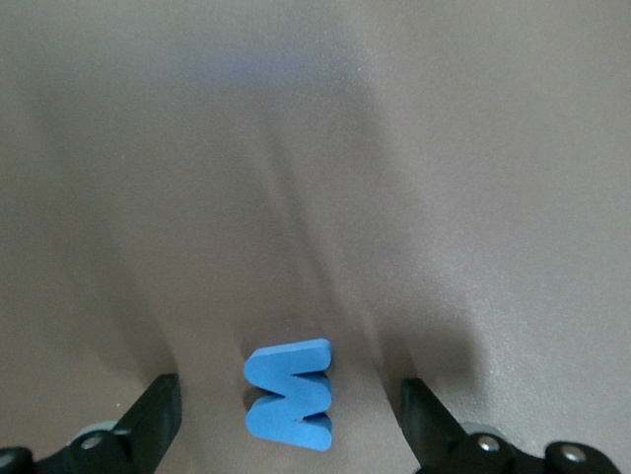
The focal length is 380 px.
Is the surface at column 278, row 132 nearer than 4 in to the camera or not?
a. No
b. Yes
a. No
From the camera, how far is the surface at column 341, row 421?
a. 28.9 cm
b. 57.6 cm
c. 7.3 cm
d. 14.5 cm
d. 14.5 cm
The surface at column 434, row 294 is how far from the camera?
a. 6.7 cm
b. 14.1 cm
b. 14.1 cm
